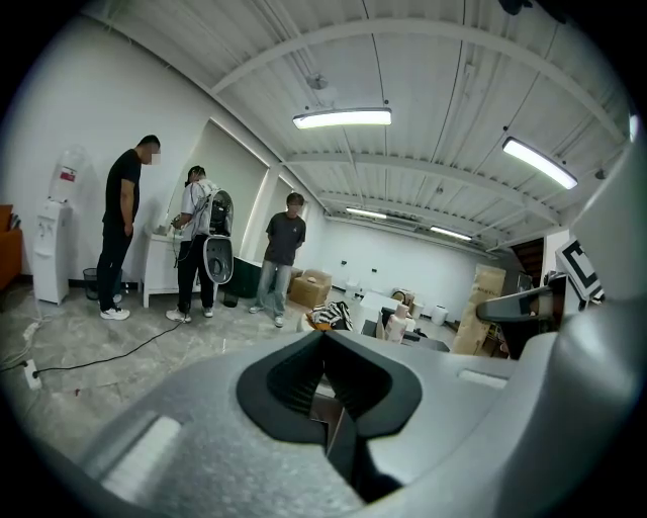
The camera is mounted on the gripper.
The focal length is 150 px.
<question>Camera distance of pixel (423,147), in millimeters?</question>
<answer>Close to 1661 mm.</answer>
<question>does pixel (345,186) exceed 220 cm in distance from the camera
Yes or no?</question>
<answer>yes</answer>
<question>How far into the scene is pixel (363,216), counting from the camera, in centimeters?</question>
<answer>Its depth is about 475.1 cm.</answer>
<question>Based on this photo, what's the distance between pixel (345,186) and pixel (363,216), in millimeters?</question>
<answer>approx 1352 mm</answer>
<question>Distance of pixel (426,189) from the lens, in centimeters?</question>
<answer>I'd say 264.4 cm.</answer>
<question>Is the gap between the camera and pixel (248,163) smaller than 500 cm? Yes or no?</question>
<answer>yes</answer>
